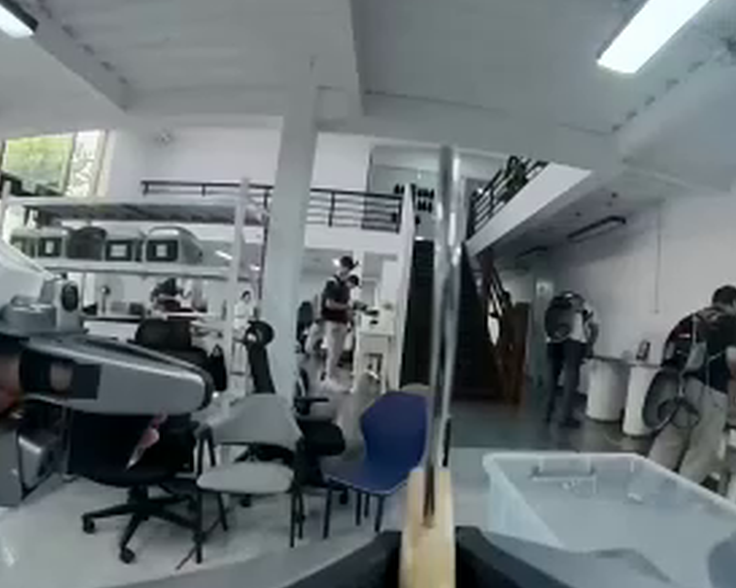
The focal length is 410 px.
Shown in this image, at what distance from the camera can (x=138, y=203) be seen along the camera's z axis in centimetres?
253.7

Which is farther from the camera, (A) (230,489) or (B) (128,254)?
(B) (128,254)

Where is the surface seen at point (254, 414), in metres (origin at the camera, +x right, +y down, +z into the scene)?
(-0.616, 0.628, 2.121)

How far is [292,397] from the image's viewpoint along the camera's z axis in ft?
9.465

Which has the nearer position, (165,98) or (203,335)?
(203,335)

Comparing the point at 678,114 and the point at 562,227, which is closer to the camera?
the point at 678,114

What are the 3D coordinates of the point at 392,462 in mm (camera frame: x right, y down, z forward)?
(117, 938, 2153)

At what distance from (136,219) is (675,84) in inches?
149.41

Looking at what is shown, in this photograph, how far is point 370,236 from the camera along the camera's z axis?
6633 millimetres

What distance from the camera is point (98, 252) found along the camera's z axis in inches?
101.91

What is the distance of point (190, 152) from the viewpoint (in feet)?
22.460

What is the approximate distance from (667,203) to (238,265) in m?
4.168

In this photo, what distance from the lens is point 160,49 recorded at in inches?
98.35

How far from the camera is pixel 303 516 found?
7.041ft

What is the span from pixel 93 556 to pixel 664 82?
4.141 m

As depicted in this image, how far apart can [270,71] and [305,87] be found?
28.3 centimetres

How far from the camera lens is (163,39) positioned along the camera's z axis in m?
2.381

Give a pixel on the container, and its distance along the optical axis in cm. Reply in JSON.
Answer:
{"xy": [656, 516], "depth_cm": 70.9}
